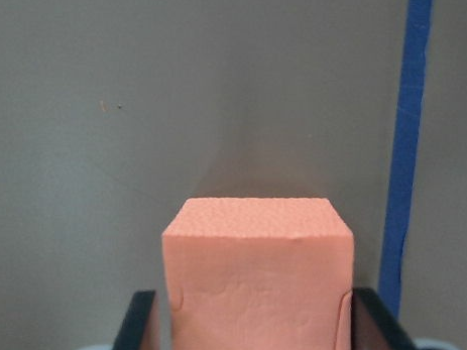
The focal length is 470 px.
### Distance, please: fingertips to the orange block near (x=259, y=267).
It measures 2.7 centimetres.

